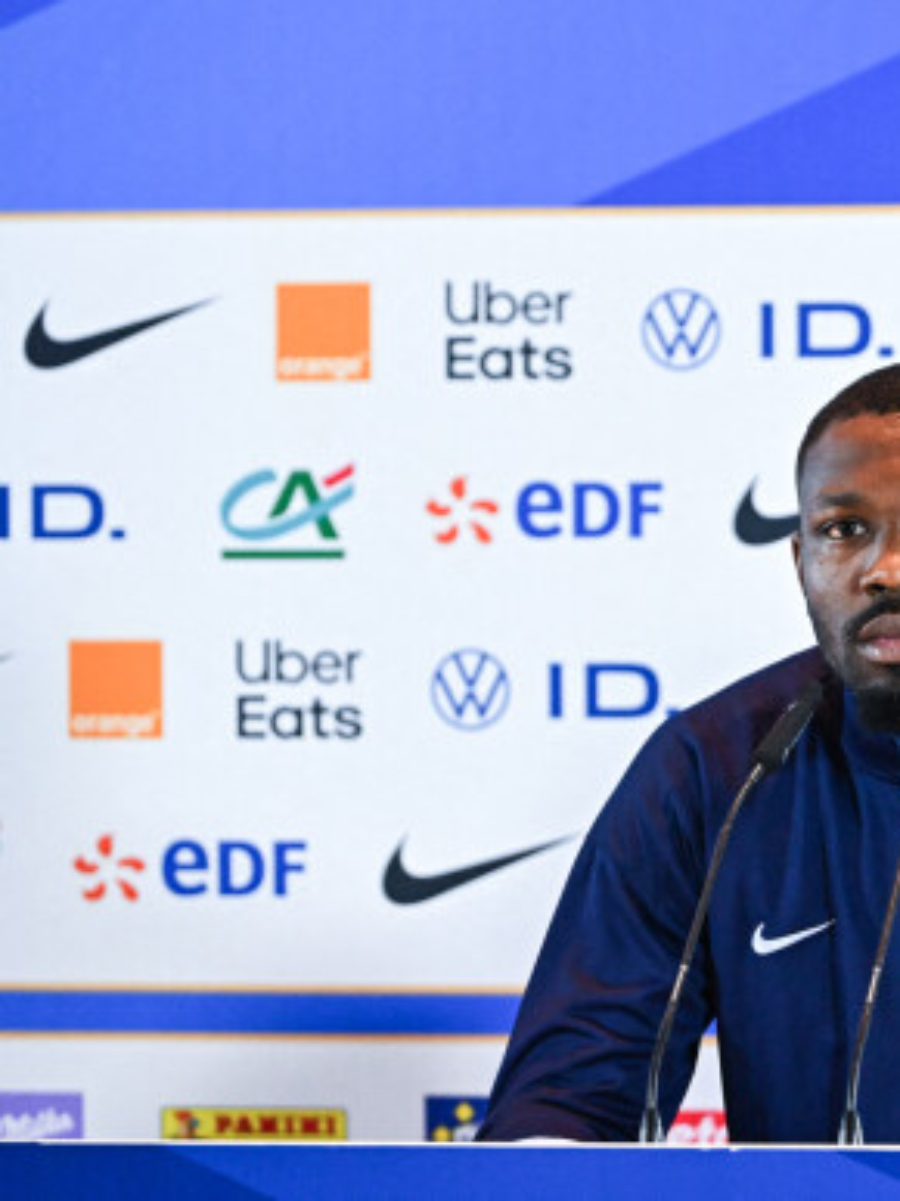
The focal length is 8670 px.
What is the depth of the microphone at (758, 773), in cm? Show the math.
Edge pixels: (793, 699), (636, 1138)
Real size parallel to the image plane ≈ 26.9 cm
Apparent size = √((793 - 636)² + (1138 - 699)²) = 466 px
Distance from the camera = focal length × real size / apparent size = 8670 × 26.9 / 466 = 500.5 cm
